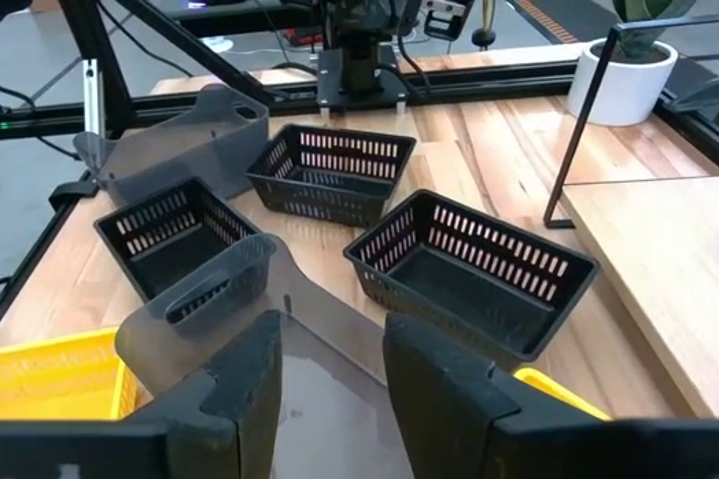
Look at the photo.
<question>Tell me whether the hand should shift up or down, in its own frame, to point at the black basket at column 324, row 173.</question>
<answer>Down</answer>
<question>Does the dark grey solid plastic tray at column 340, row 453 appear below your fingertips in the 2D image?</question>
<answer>Yes</answer>
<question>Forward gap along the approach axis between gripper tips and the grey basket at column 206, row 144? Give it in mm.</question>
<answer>368 millimeters</answer>
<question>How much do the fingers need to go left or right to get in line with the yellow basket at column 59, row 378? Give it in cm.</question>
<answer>Left by 18.9 centimeters</answer>
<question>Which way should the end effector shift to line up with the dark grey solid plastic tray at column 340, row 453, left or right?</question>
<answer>Right</answer>
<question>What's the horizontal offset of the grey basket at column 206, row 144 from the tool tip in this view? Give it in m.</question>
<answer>Left by 0.102 meters</answer>
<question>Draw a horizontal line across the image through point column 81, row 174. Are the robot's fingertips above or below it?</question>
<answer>Below</answer>
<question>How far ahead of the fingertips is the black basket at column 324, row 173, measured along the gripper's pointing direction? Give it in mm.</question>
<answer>431 millimeters</answer>
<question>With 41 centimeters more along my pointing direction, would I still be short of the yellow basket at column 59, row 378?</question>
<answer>No</answer>
